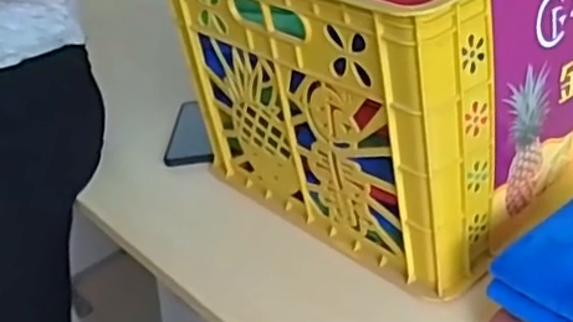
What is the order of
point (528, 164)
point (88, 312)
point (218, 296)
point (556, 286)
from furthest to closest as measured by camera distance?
point (88, 312), point (218, 296), point (528, 164), point (556, 286)

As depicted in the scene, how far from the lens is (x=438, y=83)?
54.6 cm

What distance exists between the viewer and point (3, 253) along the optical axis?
3.900 ft

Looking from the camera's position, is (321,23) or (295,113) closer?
(321,23)

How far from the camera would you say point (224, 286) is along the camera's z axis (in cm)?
75.2

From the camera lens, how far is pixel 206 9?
75.9cm

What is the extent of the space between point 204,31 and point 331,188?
0.718 feet

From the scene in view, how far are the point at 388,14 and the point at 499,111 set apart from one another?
0.15 meters

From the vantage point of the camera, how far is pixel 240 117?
80.7 centimetres

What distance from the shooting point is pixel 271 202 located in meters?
0.85

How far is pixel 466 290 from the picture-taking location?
2.155ft

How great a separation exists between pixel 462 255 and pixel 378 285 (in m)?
0.10

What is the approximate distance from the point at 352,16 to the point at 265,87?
0.621 feet

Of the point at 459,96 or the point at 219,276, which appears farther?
the point at 219,276

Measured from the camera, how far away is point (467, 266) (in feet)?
2.18

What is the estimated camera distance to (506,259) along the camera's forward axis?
1.850 ft

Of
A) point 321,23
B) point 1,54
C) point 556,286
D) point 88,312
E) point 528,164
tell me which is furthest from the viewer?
point 88,312

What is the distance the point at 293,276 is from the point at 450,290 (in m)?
0.17

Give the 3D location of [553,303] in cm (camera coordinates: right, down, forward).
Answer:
(20.2, 10.9, 52.5)

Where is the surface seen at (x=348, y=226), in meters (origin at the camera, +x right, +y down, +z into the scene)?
(0.064, 0.067, 0.737)

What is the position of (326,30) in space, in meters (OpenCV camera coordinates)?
(0.034, -0.110, 0.607)

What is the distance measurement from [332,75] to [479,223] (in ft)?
0.64

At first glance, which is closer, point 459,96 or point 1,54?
point 459,96
